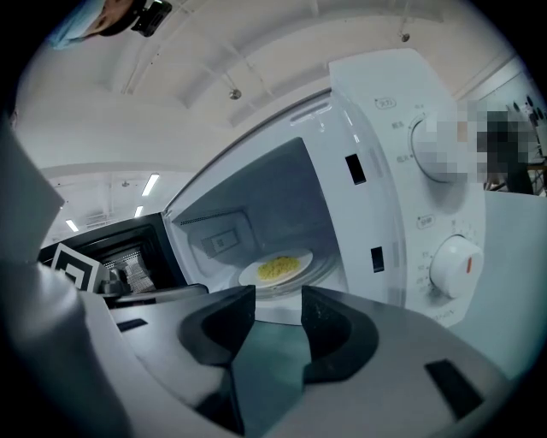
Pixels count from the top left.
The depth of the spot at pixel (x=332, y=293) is 8.6 cm.
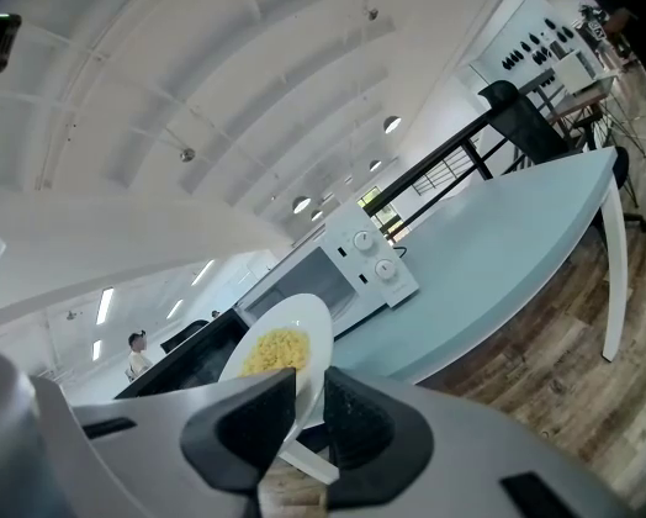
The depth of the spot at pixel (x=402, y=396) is 6.2 cm.
